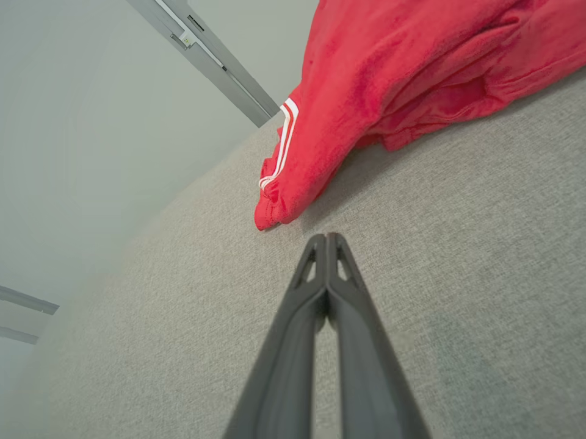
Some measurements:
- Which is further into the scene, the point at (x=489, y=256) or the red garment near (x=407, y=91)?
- The red garment near (x=407, y=91).
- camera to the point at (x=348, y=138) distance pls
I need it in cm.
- 17.3 centimetres.
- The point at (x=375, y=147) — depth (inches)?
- 8.4 inches.
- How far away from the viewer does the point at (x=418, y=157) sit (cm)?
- 18.5 centimetres.
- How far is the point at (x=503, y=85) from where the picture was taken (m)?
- 0.151 metres.
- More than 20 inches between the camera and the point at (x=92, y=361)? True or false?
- False.
